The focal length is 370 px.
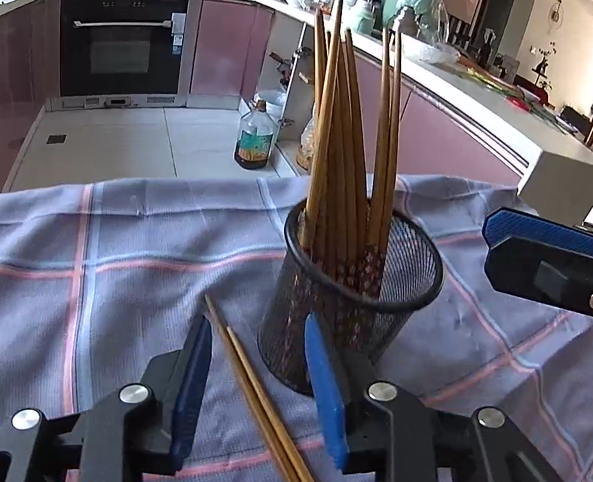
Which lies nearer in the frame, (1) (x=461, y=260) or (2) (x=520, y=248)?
(2) (x=520, y=248)

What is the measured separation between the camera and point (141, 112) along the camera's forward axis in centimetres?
200.6

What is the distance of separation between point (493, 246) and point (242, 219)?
245mm

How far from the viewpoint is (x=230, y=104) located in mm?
2262

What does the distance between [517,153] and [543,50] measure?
4.517 metres

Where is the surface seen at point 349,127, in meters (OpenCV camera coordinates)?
(0.032, -0.066, 0.208)

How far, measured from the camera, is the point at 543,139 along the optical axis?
2.212 feet

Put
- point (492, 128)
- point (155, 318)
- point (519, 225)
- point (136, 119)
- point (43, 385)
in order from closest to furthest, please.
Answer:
point (519, 225) → point (43, 385) → point (155, 318) → point (492, 128) → point (136, 119)

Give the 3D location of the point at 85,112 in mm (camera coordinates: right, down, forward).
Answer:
(-1258, -778, 1864)

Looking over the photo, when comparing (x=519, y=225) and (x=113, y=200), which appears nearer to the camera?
(x=519, y=225)

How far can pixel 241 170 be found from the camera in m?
1.774

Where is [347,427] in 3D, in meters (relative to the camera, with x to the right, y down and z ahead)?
(0.012, 0.040, 0.071)

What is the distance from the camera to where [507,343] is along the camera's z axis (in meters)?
0.293

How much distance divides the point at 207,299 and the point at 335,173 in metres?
0.123

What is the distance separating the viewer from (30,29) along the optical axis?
1215mm

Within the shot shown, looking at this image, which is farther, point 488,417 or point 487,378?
point 487,378

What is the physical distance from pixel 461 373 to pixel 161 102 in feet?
7.501

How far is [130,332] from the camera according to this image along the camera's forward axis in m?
0.212

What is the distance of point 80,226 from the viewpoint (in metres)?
0.260

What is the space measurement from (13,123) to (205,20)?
1.224m

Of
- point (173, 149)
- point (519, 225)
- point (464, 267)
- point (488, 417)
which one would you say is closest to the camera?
point (488, 417)

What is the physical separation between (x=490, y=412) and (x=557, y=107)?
555.2 centimetres

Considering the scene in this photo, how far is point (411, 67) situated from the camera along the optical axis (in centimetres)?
87.2
